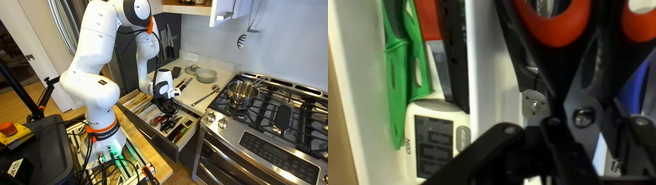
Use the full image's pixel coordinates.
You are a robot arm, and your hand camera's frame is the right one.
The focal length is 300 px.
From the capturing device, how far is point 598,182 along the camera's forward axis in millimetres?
83

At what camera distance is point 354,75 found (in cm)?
23.0

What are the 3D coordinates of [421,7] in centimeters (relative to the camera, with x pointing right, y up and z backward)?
(-5.3, 6.4, -23.1)

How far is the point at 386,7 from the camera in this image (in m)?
0.227

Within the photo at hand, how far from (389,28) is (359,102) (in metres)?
0.060

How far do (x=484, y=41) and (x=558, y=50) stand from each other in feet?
0.303

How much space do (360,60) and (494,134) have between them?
0.156 metres

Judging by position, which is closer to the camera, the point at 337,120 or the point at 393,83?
the point at 337,120

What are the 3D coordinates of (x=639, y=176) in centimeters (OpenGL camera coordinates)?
(4.9, -2.8, -9.6)

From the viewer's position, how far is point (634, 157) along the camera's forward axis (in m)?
0.108

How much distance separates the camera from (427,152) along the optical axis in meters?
0.271

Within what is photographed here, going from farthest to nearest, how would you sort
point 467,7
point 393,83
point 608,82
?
point 393,83
point 467,7
point 608,82

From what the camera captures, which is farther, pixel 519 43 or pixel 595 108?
pixel 519 43

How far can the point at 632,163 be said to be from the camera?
11.0cm

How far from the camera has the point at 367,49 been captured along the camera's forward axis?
0.237 m

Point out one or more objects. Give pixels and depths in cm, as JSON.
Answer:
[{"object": "timer", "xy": [433, 141], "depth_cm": 26.5}]

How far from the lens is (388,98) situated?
0.864 ft

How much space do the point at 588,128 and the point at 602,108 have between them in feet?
0.046
